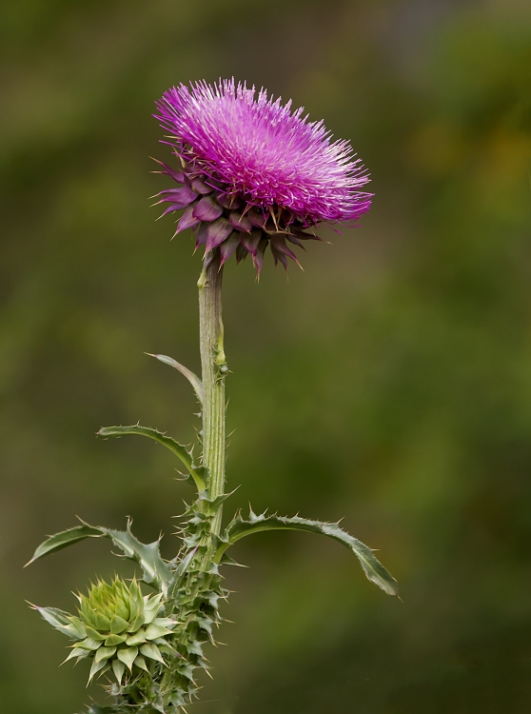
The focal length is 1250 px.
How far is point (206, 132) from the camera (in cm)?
29.9
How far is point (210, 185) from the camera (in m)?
0.301
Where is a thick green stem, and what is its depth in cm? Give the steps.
Location: (212, 376)
Endpoints: (208, 254), (216, 532)
Apparent size = sqrt((216 - 208)**2 + (532 - 254)**2) = 278 px
Real size ~ 6.8 cm
Depth = focal length * real size / apparent size = 1250 * 6.8 / 278 = 30.6 cm
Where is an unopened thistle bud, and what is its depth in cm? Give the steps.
Location: (117, 628)
Endpoints: (36, 608), (170, 634)
Apparent size = sqrt((170 - 36)**2 + (634 - 608)**2) = 136 px
Real size ~ 3.0 cm
Depth = focal length * real size / apparent size = 1250 * 3.0 / 136 = 27.6 cm
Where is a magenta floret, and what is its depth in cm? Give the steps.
Location: (257, 167)
Endpoints: (156, 115), (356, 218)
Apparent size = sqrt((356 - 156)**2 + (218 - 115)**2) = 225 px
Real size ~ 5.5 cm
Depth = focal length * real size / apparent size = 1250 * 5.5 / 225 = 30.6 cm
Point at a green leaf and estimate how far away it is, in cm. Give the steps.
Location: (309, 526)
Endpoints: (233, 521), (393, 578)
Apparent size = sqrt((393 - 233)**2 + (578 - 521)**2) = 170 px
Real size ~ 3.9 cm
Depth = focal length * real size / apparent size = 1250 * 3.9 / 170 = 28.7 cm
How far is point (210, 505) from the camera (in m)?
0.297
